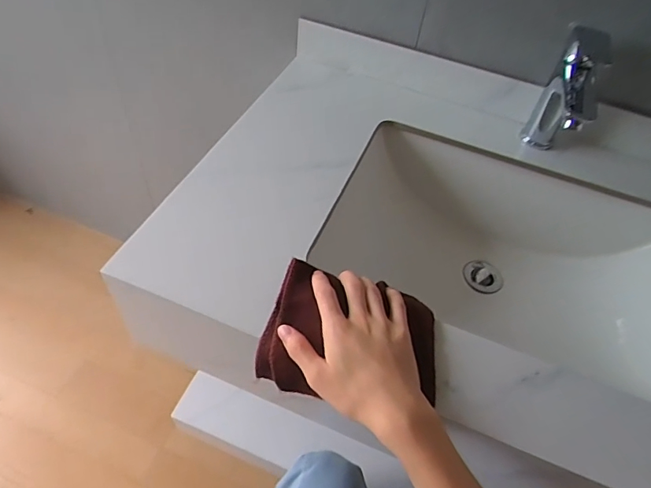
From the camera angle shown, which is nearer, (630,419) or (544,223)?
(630,419)

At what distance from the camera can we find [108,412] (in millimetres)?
1119

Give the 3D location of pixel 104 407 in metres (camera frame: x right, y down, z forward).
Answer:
(-0.554, 0.410, 1.125)

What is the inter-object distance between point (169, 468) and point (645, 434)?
97.2 centimetres

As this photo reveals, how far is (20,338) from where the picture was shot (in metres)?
1.200

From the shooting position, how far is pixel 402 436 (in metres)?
0.332

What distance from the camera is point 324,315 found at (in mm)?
410

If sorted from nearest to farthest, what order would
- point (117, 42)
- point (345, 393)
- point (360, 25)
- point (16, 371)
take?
point (345, 393), point (360, 25), point (117, 42), point (16, 371)

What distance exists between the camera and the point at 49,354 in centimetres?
117.8

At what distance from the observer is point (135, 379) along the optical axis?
1147 millimetres

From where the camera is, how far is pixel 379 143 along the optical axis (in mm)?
681

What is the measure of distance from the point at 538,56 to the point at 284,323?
20.25 inches

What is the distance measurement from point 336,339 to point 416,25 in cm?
49.6

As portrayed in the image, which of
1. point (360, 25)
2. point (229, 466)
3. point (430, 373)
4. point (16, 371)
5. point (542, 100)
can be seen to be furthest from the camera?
point (16, 371)

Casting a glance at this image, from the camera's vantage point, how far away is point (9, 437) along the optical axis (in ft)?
3.516

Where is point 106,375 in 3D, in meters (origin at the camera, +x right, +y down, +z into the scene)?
(-0.563, 0.339, 1.154)

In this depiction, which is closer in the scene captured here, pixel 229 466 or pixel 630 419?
pixel 630 419

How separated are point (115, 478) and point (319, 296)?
36.68 inches

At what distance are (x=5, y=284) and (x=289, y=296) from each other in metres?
1.258

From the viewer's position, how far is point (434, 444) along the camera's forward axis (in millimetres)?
333

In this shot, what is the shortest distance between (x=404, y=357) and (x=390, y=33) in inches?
20.01

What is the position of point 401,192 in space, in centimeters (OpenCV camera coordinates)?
(12.3, -8.4, 73.0)

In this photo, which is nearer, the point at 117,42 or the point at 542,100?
the point at 542,100
